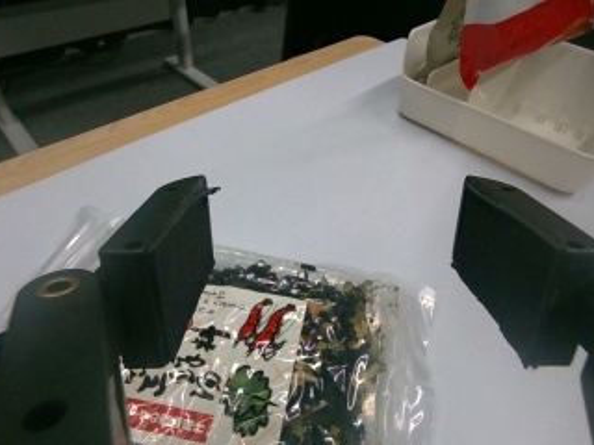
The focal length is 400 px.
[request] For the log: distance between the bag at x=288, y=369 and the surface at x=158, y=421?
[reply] about 69 mm
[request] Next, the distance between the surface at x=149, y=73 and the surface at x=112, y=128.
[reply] about 1612 mm
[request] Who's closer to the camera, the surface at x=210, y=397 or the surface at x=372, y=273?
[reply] the surface at x=210, y=397
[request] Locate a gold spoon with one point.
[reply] The camera can't see the gold spoon from here.
